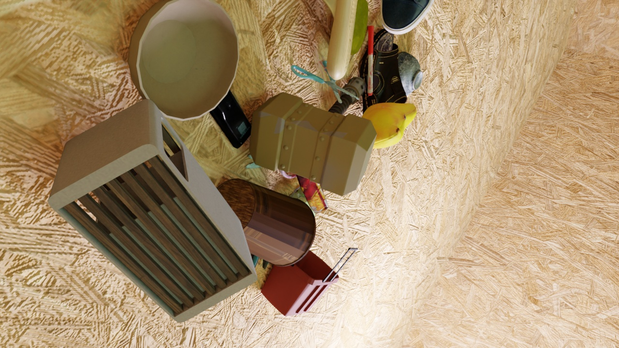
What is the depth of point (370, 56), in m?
0.912
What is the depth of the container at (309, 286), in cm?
99.3
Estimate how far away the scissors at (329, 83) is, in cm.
78.4
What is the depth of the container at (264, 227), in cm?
77.5
